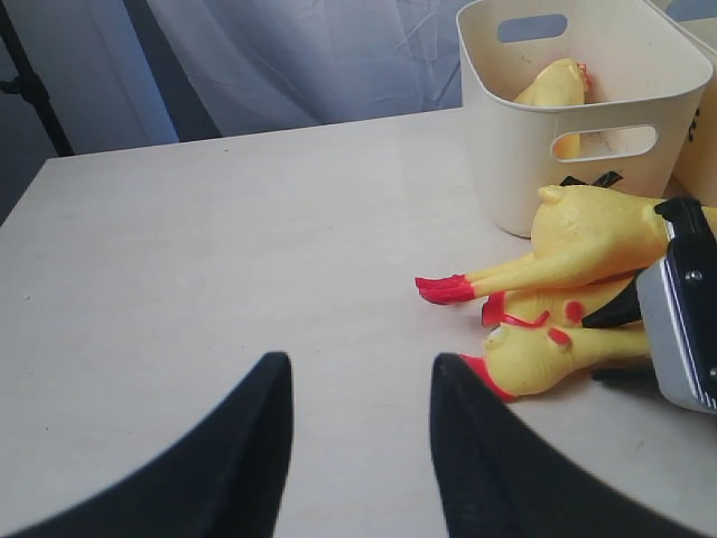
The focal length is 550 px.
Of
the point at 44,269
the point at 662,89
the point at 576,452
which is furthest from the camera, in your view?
the point at 44,269

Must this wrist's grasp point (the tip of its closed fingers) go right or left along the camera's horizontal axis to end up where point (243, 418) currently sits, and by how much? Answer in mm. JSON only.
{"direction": "left", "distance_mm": 20}

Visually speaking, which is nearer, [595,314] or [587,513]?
[587,513]

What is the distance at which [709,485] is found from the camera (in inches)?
13.55

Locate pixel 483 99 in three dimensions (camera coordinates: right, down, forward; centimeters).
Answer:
(10.4, -11.9, 45.6)

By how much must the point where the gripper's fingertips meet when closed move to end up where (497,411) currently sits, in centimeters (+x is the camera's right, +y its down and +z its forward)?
(2.2, -0.4, -2.8)

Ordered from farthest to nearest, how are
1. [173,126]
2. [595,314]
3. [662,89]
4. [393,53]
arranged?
[173,126] → [393,53] → [662,89] → [595,314]

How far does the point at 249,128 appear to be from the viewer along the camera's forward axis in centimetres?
105.8

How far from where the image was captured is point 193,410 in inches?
16.79

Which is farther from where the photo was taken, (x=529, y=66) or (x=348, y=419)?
(x=529, y=66)

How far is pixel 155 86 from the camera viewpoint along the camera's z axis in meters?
1.005

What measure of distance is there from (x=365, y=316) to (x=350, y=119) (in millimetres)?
544

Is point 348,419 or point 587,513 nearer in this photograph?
point 587,513

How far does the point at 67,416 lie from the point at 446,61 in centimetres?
67.7

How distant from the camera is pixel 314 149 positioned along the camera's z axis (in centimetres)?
68.6

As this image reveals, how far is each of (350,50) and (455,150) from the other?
29.6 cm

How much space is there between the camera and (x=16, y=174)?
3.080ft

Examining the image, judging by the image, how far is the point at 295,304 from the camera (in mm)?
496

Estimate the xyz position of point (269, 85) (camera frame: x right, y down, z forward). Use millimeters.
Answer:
(-155, -281, 985)

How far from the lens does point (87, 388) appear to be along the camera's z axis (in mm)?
455

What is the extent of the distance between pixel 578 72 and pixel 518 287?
0.981ft

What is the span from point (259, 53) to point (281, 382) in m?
0.898

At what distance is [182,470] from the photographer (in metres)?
0.073

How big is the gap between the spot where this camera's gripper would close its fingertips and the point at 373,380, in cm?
31.7

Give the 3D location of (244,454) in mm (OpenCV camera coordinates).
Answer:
(-16, 30, 78)

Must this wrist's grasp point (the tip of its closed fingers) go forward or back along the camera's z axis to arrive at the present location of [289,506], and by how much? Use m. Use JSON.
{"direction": "forward", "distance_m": 0.245}

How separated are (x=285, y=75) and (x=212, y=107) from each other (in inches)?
6.51
